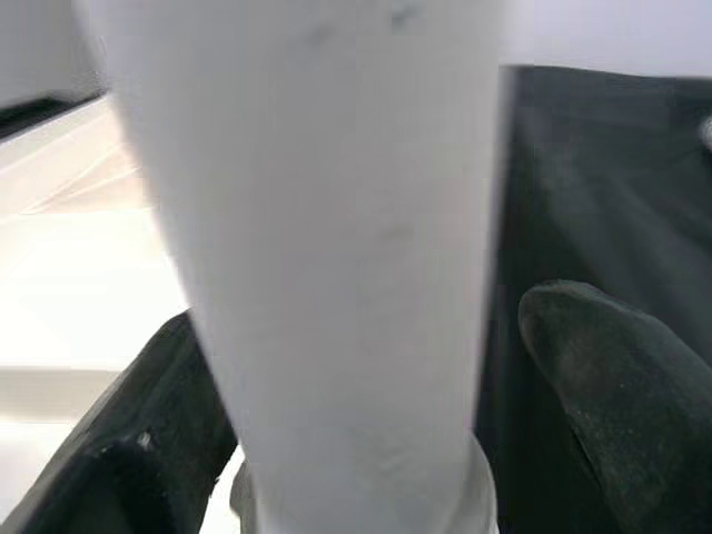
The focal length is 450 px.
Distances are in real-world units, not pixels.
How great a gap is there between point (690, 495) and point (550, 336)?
0.03 meters

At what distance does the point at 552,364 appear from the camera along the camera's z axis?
0.275 feet

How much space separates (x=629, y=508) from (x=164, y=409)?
6.7 centimetres

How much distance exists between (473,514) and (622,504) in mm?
22

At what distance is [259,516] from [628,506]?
0.183 feet

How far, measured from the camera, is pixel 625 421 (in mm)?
65

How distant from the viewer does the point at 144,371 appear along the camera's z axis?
0.07 metres

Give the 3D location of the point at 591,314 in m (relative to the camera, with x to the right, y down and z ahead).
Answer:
(0.041, 0.009, 0.076)

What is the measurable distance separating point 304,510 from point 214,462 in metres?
0.01

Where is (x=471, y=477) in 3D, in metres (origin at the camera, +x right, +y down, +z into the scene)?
(0.019, 0.036, 0.073)

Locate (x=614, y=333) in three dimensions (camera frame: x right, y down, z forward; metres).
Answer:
(0.041, 0.011, 0.071)

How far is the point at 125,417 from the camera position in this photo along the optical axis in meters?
0.06

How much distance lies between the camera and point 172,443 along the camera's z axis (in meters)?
0.06

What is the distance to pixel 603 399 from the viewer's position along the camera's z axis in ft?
0.23

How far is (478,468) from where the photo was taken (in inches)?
3.01

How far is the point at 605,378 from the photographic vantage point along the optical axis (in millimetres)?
69

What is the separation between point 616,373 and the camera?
0.07m
